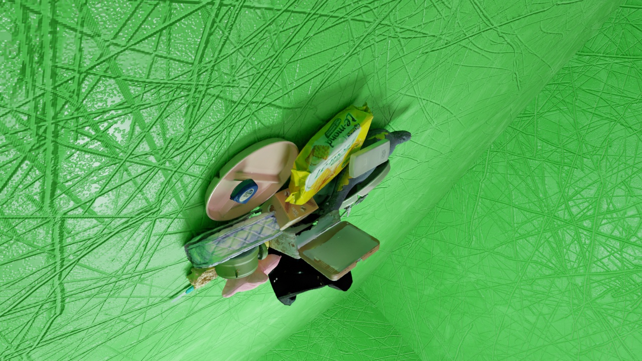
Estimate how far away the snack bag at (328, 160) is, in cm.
102.4
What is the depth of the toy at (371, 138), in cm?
121.9
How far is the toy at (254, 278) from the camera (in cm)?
124.8
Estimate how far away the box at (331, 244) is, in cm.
118.7
